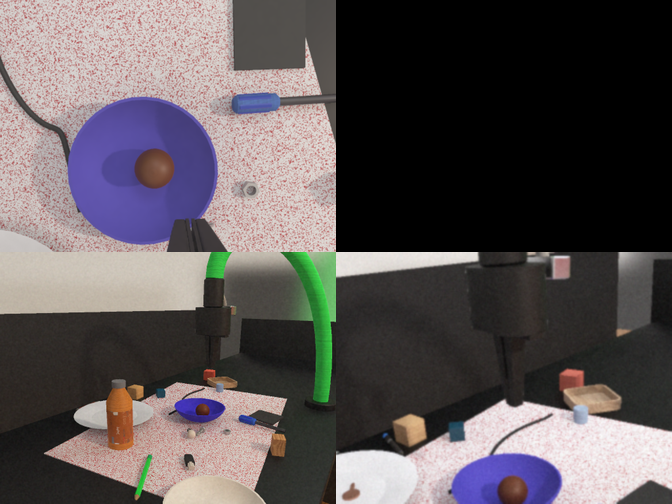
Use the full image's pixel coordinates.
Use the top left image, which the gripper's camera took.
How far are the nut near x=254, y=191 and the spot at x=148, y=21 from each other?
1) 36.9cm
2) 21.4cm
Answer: 2
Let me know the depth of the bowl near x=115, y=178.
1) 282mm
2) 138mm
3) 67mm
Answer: 1
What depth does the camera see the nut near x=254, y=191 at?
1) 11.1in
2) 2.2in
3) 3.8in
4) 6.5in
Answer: 1
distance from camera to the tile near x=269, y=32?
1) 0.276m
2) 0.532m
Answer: 1
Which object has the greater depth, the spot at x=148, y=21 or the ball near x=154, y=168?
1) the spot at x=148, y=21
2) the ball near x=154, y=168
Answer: 1
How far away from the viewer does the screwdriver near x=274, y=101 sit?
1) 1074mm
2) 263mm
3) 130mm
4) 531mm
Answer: 2
